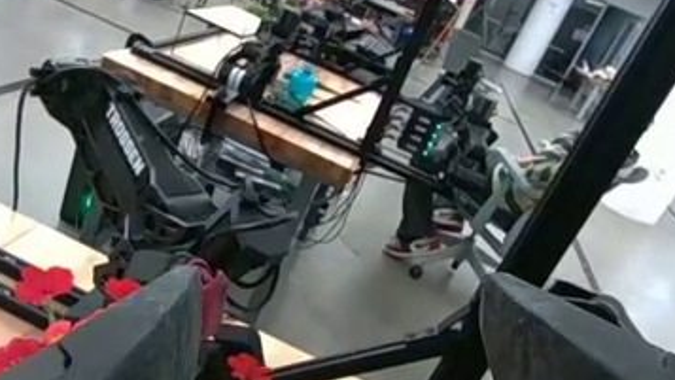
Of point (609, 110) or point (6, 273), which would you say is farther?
point (6, 273)

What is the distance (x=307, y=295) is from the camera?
252.5cm

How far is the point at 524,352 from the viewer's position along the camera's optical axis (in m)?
0.094

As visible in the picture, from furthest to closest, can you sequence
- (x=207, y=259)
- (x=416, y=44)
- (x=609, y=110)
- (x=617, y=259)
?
(x=617, y=259) → (x=416, y=44) → (x=207, y=259) → (x=609, y=110)

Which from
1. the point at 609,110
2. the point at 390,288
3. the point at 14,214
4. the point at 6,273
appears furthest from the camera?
the point at 390,288

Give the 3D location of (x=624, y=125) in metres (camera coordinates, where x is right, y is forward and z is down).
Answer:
(0.237, 0.524, -0.053)

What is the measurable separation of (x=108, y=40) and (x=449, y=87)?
2.870 m

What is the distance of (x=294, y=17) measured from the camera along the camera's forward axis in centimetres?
207.6

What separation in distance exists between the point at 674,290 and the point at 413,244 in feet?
7.036

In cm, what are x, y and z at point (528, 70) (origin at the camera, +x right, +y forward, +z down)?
(154.3, 510.5, -96.9)

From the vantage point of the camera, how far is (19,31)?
3.812 meters

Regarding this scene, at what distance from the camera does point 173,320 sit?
0.282 feet

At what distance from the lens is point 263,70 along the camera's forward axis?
1.743m

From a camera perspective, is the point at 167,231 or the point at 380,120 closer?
the point at 167,231

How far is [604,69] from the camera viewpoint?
16.416ft

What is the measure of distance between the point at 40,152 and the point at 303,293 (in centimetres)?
132.0

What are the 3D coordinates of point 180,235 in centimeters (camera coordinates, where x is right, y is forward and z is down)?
(-15.4, 58.9, 4.4)

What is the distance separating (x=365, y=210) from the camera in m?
3.532

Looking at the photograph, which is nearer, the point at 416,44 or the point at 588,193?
the point at 588,193

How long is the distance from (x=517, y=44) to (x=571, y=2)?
1.630ft

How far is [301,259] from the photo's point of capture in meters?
2.767

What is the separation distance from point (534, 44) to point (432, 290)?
111.34 inches

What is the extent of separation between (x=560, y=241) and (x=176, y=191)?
14.91 inches
